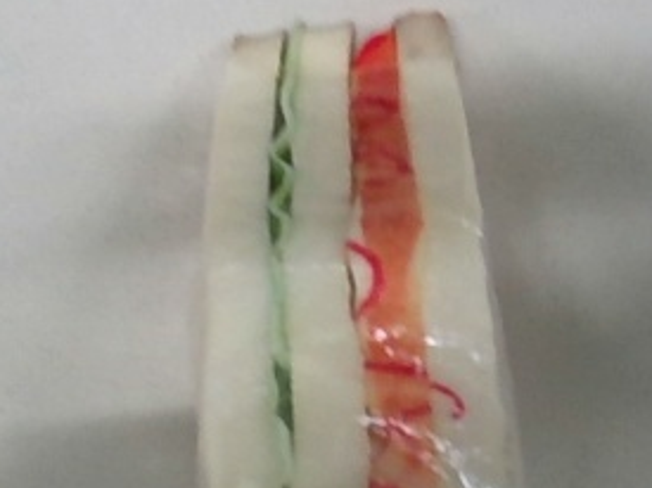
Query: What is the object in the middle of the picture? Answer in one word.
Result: Sandwich
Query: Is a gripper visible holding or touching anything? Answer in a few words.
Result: No gripper is visible.
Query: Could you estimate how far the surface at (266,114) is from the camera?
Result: Approximately 179 millimeters.
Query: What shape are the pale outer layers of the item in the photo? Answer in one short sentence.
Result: They are long, flat slabs seen edge-on as upright strips.
